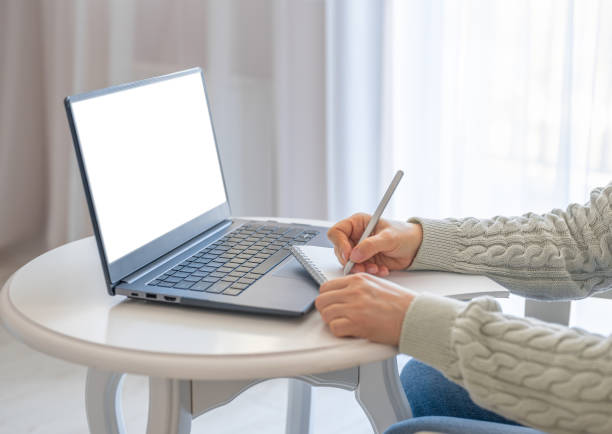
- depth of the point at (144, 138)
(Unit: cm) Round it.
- Approx. 136 cm.
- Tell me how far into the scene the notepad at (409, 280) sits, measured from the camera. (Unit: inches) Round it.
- Approx. 53 in.
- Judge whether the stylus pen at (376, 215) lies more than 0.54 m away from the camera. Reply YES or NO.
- YES.
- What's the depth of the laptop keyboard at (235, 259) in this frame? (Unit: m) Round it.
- Approx. 1.37 m.
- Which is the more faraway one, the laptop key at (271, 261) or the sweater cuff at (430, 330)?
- The laptop key.
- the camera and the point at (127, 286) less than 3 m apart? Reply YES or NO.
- YES.
